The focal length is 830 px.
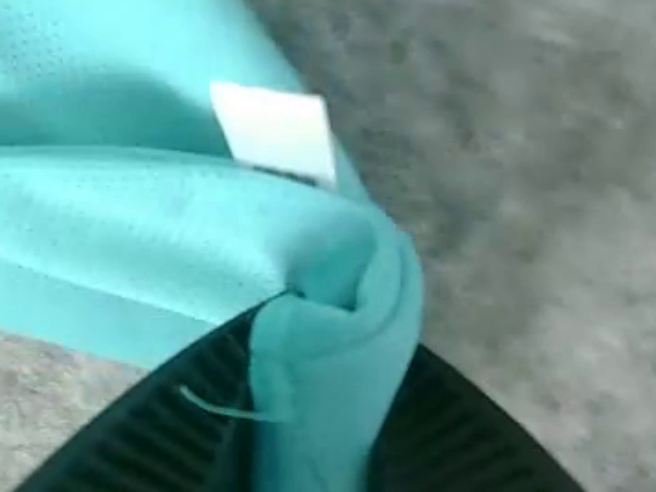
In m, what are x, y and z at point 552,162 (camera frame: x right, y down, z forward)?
(0.038, -0.014, 0.139)

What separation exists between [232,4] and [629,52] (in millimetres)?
61

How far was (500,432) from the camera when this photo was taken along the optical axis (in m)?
0.102

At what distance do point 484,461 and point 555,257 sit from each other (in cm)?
6.3

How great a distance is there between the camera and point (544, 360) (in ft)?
0.549

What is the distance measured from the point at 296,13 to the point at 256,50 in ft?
0.049

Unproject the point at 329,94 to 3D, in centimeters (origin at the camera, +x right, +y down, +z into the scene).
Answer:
(0.0, -2.5, 13.6)

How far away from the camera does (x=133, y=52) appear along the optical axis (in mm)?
121

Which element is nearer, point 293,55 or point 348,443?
point 348,443

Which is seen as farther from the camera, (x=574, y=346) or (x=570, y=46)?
(x=574, y=346)

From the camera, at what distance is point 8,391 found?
0.195m

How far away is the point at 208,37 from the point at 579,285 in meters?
0.083

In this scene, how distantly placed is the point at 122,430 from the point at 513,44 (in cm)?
7.9

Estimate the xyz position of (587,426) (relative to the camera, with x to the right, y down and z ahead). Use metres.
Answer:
(0.055, 0.039, 0.177)

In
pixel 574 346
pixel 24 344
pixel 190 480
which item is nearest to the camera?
pixel 190 480

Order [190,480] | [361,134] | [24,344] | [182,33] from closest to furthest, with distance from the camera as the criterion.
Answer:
[190,480] → [182,33] → [361,134] → [24,344]

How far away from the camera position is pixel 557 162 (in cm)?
13.8

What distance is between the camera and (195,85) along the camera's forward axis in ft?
0.399

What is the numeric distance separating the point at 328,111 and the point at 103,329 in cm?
5.8

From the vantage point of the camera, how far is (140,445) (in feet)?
0.324

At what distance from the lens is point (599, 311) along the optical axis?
0.157 metres

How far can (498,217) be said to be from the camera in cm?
14.7

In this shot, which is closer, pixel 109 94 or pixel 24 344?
pixel 109 94
